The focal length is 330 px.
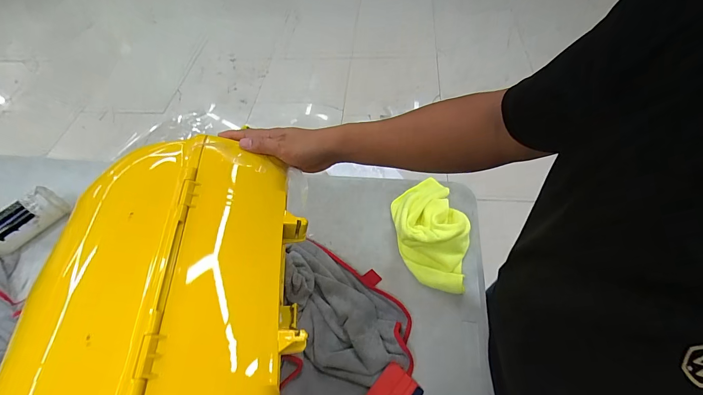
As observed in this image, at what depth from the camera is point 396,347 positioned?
0.56m

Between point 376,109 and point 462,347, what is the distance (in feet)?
4.87

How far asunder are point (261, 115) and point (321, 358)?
5.447ft

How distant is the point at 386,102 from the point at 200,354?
1.74 metres

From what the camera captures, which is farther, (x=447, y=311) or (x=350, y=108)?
(x=350, y=108)

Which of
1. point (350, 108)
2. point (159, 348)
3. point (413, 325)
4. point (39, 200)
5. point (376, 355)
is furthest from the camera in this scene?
point (350, 108)

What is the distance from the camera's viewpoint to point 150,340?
0.939 ft

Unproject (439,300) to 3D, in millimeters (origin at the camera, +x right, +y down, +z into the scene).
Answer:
(171, 200, 635)

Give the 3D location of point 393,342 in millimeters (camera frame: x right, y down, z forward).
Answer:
(73, 251, 567)

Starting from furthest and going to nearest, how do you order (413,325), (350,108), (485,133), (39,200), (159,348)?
(350,108)
(39,200)
(413,325)
(485,133)
(159,348)

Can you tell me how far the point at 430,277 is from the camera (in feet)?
2.10

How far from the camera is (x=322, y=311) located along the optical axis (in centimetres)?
62.9

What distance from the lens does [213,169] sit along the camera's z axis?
16.20 inches

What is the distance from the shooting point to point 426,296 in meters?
0.64

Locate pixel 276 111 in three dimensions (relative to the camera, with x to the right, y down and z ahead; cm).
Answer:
(-45.1, -52.0, 197.1)

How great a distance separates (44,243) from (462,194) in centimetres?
98.1

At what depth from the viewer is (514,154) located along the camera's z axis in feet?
1.30

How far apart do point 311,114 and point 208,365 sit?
5.869 ft

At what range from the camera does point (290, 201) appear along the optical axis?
2.522ft

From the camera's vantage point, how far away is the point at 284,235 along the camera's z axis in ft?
1.40

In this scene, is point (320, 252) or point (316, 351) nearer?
point (316, 351)

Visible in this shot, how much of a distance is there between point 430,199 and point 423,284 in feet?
0.57

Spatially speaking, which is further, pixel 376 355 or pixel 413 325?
pixel 413 325
